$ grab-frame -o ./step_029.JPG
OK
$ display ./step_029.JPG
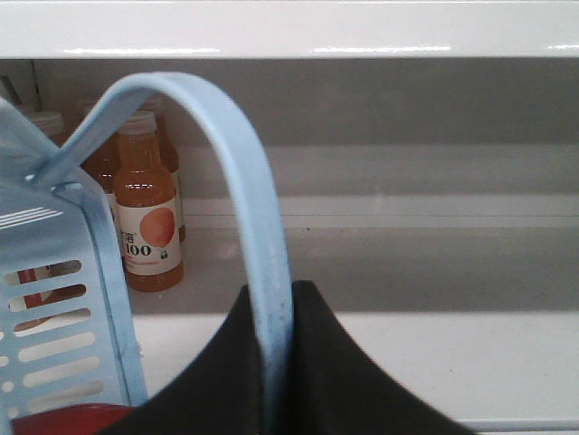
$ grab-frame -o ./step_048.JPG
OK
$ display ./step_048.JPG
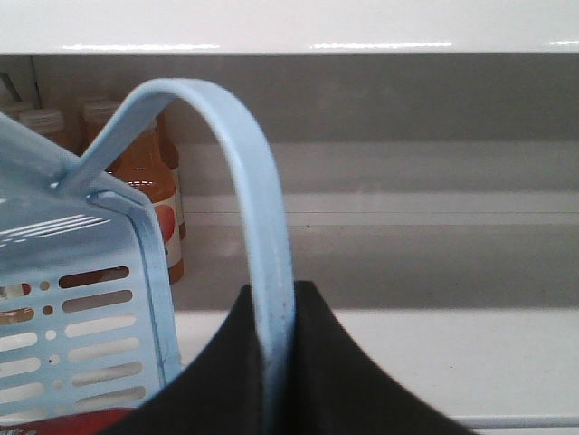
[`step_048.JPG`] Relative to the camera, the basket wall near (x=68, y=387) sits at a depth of 0.285 m.
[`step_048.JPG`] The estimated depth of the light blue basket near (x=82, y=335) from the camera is 0.280 m.
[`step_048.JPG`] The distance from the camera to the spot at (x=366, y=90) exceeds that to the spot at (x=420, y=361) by 0.182 m.
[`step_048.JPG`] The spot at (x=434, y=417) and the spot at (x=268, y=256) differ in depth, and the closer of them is the spot at (x=434, y=417).
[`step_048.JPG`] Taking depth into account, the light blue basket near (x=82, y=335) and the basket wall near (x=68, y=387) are 0.036 m apart.
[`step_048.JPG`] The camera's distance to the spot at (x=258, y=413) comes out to 0.077 m.
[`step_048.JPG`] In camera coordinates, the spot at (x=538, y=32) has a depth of 0.226 m.
